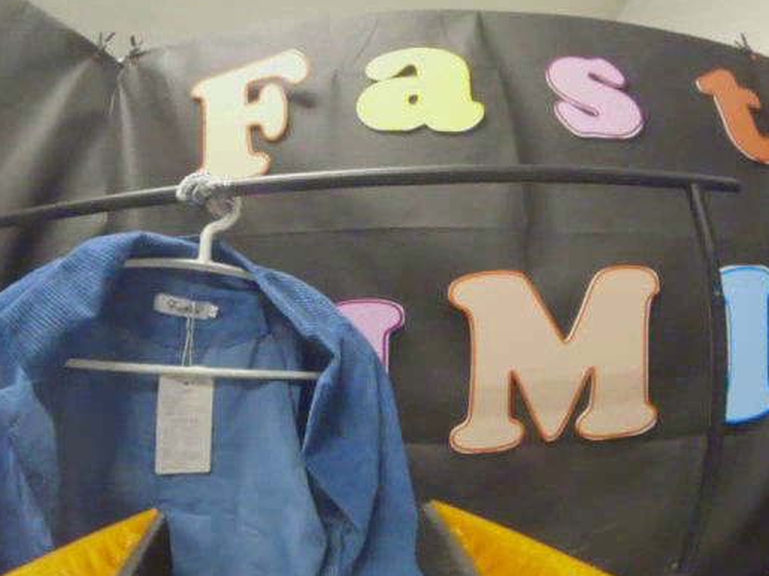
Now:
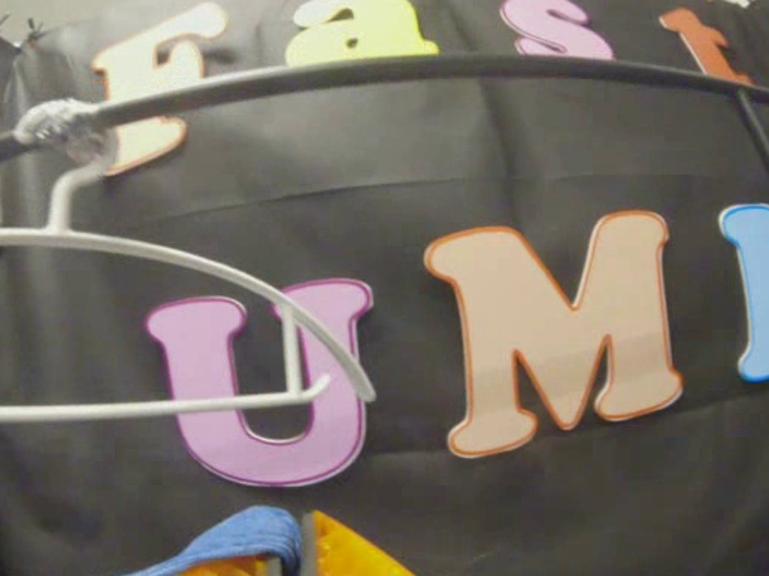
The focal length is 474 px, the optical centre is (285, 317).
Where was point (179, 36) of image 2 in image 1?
[268, 78]
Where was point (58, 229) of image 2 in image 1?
[204, 260]
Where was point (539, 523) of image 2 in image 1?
[516, 515]
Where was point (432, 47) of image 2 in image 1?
[479, 109]
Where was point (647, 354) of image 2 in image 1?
[626, 387]
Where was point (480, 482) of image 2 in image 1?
[476, 475]
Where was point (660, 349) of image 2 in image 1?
[639, 385]
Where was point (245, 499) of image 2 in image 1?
hidden
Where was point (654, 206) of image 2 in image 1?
[651, 262]
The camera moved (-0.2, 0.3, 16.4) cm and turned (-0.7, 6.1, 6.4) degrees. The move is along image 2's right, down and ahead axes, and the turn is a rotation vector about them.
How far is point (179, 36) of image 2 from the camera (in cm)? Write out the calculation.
In image 1: (268, 78)
Lens distortion: too large to triangulate
Estimated depth ≈ 69.7 cm
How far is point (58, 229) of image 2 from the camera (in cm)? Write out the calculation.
In image 1: (204, 260)
Lens distortion: too large to triangulate
Estimated depth ≈ 21.5 cm
